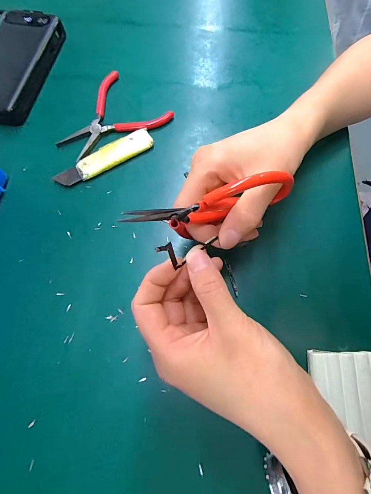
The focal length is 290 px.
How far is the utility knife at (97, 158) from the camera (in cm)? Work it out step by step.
Opposite edges: (56, 183), (151, 136)
Physical size across the line of sight ≈ 11.0 cm
Size in the image = sqrt((151 - 56)^2 + (183 - 136)^2) = 106 px
Distance = focal length * physical size / size in the image = 290 * 11.0 / 106 = 30.1 cm
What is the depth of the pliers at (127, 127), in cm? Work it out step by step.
Opposite edges: (116, 70), (58, 147)
Physical size across the line of sight ≈ 10.9 cm
Size in the image = sqrt((116 - 58)^2 + (147 - 70)^2) = 96 px
Distance = focal length * physical size / size in the image = 290 * 10.9 / 96 = 32.9 cm
